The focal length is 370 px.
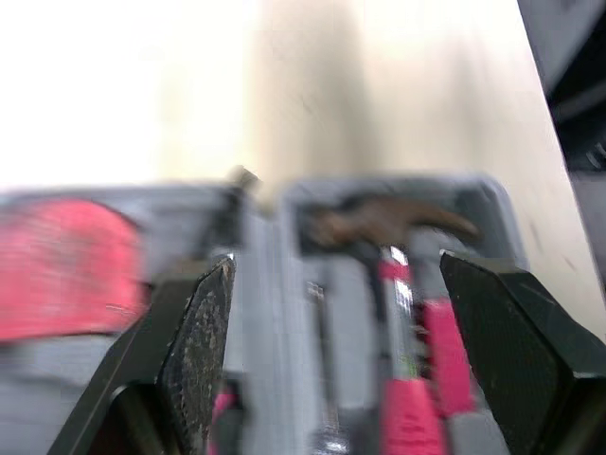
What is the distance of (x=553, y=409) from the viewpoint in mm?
61

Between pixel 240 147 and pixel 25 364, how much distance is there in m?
0.151

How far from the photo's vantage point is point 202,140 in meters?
0.223

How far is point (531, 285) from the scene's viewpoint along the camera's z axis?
72 millimetres

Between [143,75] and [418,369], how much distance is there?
0.237 metres

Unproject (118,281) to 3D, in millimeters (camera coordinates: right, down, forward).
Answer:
(-87, 25, 171)

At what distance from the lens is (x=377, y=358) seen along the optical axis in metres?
0.170

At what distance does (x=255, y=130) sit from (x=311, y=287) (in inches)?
4.17

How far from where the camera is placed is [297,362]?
166mm

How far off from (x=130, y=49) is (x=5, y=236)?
0.143 m

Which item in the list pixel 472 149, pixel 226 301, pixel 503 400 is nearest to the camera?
pixel 503 400

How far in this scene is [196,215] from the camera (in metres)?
0.186

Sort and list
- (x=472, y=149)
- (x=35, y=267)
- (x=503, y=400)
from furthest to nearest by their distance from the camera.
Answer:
(x=472, y=149) → (x=35, y=267) → (x=503, y=400)

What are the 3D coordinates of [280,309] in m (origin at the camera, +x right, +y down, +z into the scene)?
(-0.012, 0.037, 0.172)

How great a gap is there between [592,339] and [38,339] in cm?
20.3

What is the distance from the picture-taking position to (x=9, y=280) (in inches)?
6.80

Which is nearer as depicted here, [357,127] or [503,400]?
[503,400]

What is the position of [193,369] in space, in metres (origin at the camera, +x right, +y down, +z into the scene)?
(-0.021, 0.026, 0.068)

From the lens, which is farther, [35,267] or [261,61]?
[261,61]

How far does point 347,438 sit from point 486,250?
4.48 inches

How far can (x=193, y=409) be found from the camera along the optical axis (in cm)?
6.8

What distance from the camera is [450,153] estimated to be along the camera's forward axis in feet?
0.744

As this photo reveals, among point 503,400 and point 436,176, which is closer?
point 503,400
